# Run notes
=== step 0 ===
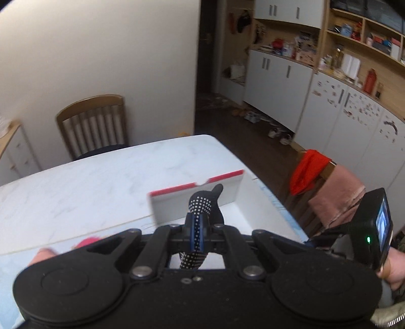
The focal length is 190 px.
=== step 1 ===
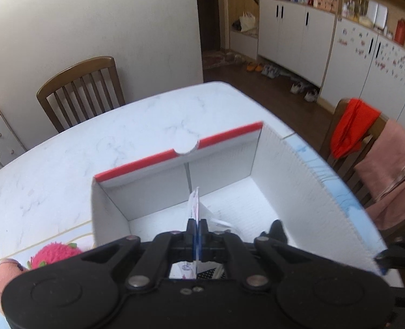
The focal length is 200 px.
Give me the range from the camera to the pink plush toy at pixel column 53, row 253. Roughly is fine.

0.17 m

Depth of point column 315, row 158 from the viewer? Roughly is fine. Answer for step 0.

0.59 m

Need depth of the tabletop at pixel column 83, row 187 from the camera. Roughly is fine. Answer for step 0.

0.46 m

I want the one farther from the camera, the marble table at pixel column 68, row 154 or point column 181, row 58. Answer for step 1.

point column 181, row 58

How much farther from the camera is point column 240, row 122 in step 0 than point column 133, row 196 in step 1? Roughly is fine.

2.12 m

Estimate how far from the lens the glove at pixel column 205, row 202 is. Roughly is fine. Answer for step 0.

0.15 m

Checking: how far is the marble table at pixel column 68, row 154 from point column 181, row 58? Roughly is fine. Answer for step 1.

0.96 m

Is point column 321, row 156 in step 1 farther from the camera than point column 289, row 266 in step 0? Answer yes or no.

yes

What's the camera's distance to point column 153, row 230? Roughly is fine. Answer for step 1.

0.25 m

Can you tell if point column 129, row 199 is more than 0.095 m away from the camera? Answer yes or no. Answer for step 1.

yes

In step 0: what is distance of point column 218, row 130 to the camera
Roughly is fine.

2.16 m

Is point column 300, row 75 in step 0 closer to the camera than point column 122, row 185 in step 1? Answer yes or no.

no

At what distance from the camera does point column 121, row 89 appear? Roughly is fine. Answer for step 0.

1.02 m

